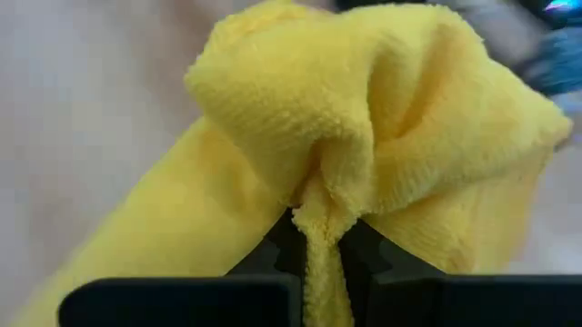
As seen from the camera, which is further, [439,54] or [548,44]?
[548,44]

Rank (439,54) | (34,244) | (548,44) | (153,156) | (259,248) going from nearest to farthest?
(259,248) < (439,54) < (34,244) < (153,156) < (548,44)

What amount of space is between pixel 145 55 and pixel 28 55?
0.053 meters

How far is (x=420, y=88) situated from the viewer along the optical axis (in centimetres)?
9.1

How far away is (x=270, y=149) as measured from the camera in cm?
8.4

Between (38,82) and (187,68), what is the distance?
7.1 centimetres

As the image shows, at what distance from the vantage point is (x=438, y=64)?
0.091m

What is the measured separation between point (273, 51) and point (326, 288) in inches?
2.61

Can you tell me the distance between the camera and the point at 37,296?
0.109 m

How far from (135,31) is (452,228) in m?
0.189

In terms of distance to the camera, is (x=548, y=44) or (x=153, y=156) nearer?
(x=153, y=156)

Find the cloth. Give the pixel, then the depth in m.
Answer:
[382,136], 0.094 m

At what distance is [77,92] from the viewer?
0.145 meters

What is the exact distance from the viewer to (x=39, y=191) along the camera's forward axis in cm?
12.3

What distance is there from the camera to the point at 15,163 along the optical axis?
0.125 m

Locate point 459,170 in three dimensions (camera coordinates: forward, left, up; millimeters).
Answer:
(92, -54, -2)

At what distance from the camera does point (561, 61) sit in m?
0.281

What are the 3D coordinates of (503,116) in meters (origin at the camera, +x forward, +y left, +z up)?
(0.093, -0.069, 0.015)
